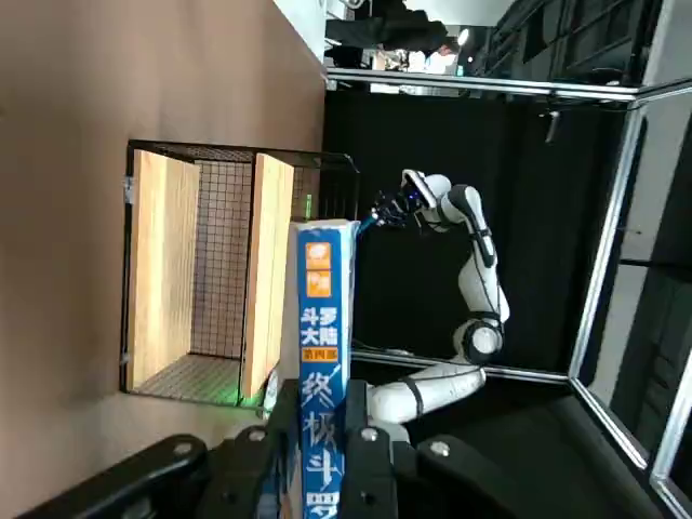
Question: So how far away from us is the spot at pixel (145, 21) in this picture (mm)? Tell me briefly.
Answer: I'd estimate 474 mm.

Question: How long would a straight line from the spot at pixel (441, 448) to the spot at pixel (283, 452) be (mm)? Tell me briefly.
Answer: 44 mm

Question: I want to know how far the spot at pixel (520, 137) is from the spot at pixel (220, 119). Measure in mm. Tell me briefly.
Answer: About 1264 mm.

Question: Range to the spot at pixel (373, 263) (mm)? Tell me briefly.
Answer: Close to 1756 mm.

